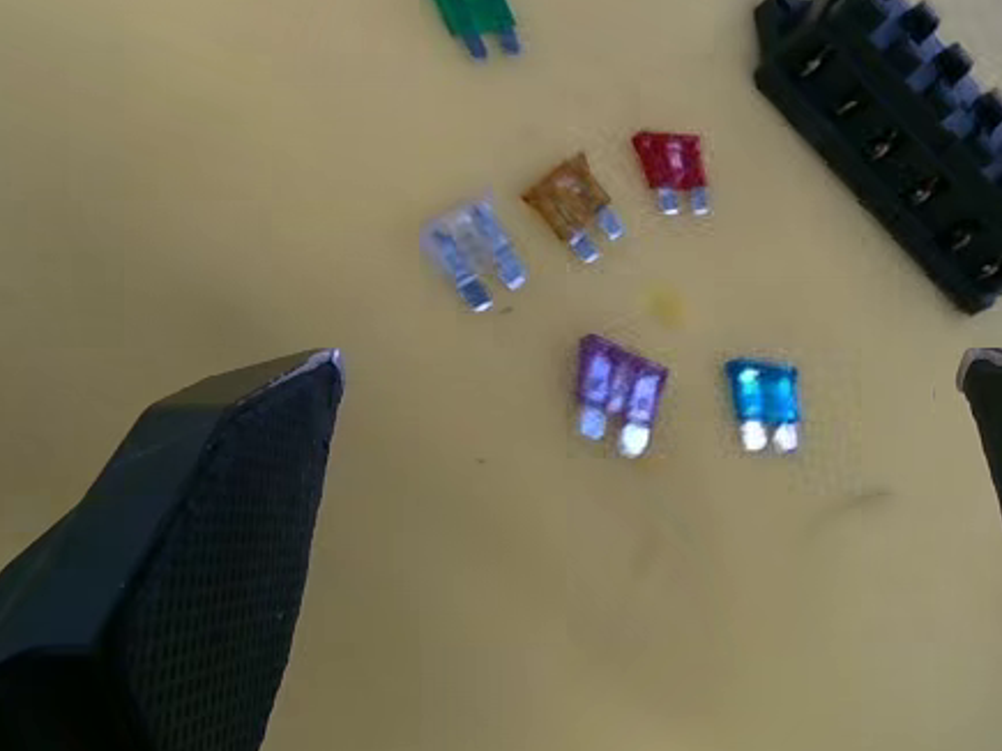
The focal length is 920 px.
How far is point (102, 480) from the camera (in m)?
0.066
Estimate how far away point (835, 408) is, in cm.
20.8
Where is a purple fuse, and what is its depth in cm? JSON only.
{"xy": [618, 383], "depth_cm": 17.3}
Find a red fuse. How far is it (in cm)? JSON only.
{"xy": [666, 169], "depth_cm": 20.5}
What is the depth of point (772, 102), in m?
0.246
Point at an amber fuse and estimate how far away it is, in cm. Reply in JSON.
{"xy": [574, 196], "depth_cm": 18.9}
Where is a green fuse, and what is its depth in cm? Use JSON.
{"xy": [471, 5], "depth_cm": 18.9}
